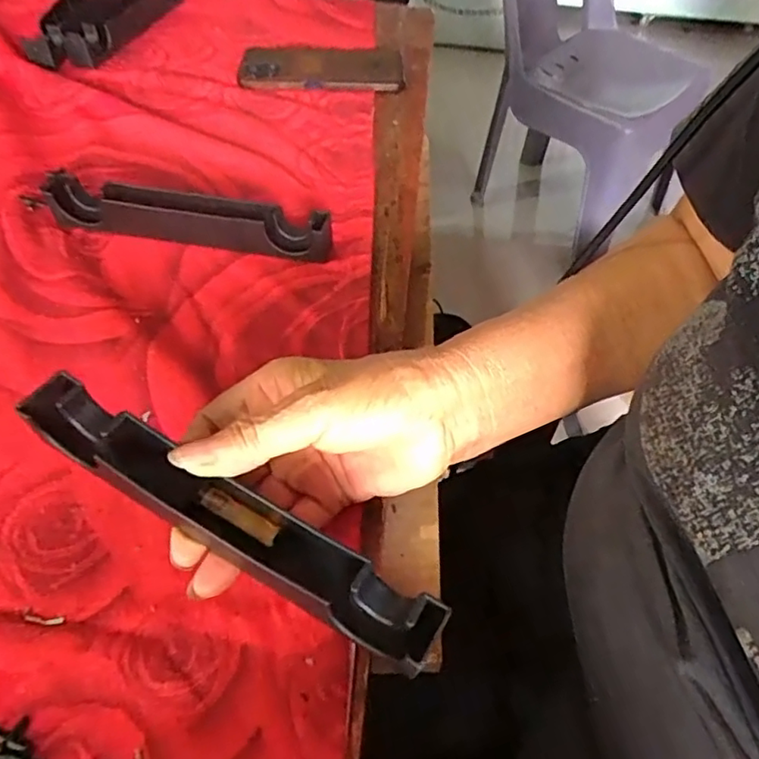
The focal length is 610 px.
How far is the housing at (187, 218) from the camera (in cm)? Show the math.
Edge pixels: (43, 196), (333, 240)
Actual size ≈ 21.1 cm
Apparent size = √((333 - 43)² + (240 - 196)²) = 293 px
Distance = focal length · actual size / apparent size = 610 · 21.1 / 293 = 43.9 cm
